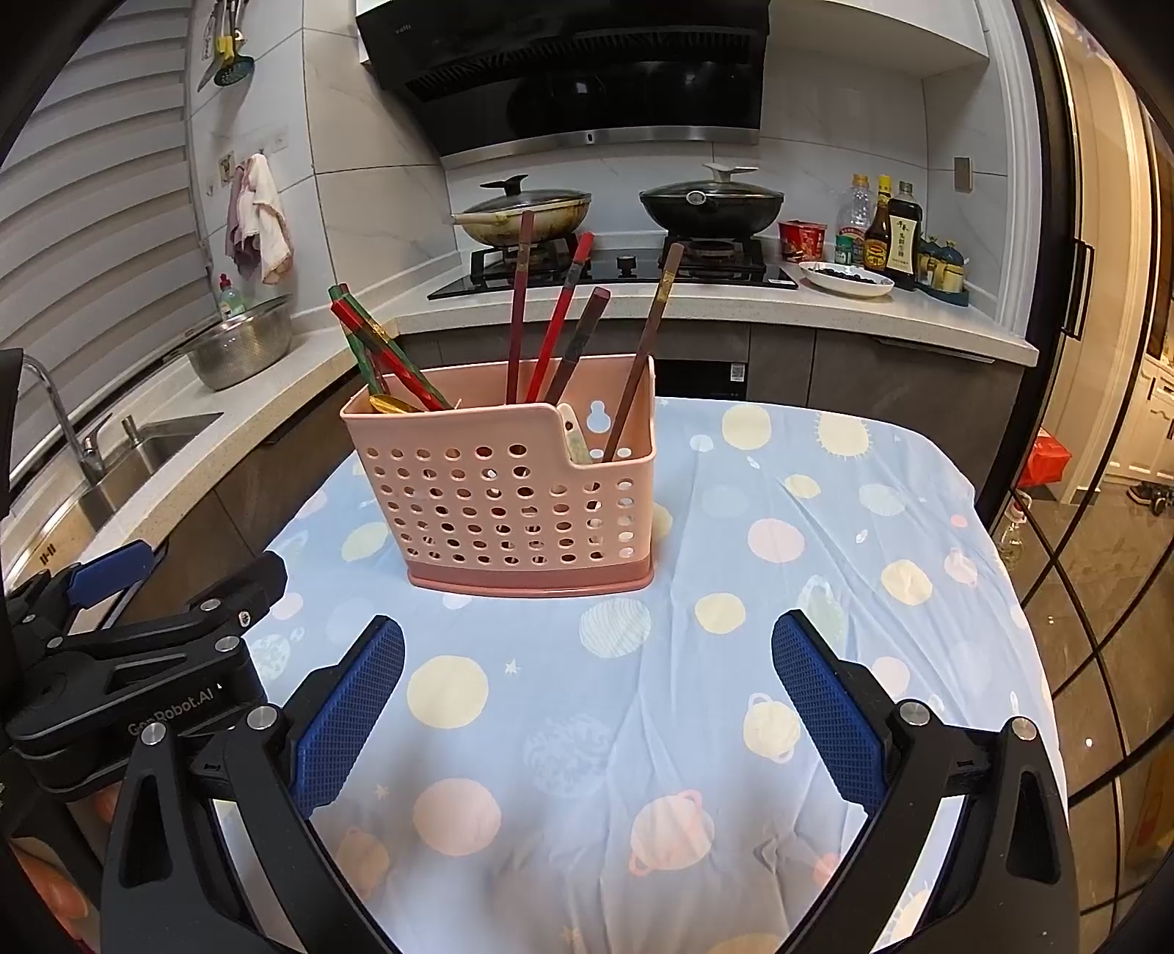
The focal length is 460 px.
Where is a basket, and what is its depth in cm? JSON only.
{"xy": [486, 505], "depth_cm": 26.6}
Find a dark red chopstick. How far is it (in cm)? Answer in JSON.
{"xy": [580, 256], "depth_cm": 24.7}
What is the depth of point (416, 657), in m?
0.273
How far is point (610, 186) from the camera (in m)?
1.067
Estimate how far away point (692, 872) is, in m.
0.159
